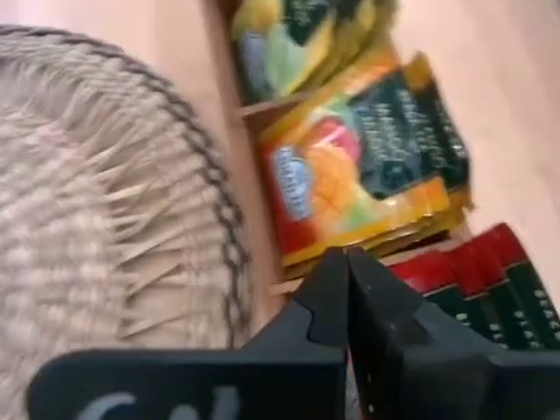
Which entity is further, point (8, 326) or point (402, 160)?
point (8, 326)

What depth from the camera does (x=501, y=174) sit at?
0.640 ft

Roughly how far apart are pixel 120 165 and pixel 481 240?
0.611ft

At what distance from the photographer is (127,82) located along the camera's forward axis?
9.67 inches

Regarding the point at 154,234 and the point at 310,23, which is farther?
the point at 154,234

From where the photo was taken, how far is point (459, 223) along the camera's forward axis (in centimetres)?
13.8

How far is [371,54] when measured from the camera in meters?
0.153

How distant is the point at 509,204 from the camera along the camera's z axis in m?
0.190

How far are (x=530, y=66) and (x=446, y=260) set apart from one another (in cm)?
15.2

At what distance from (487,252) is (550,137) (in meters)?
0.118

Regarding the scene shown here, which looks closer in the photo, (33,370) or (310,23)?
(310,23)

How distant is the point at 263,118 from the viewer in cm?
17.7

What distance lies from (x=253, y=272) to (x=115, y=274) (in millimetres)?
70

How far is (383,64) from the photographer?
150 mm

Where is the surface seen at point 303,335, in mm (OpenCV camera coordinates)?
(4, 19, 63)

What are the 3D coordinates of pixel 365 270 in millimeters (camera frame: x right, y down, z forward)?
(19, 14, 90)

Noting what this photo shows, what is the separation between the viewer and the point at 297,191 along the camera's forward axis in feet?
0.554

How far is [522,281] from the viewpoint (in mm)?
112

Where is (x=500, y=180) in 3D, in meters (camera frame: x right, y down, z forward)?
(0.109, -0.015, 0.194)

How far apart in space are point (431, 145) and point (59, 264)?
188 millimetres

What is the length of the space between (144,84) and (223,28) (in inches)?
2.89

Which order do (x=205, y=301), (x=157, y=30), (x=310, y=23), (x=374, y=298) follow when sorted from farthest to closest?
(x=157, y=30), (x=205, y=301), (x=310, y=23), (x=374, y=298)

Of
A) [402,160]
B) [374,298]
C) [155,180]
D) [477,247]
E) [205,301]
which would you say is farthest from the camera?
[155,180]
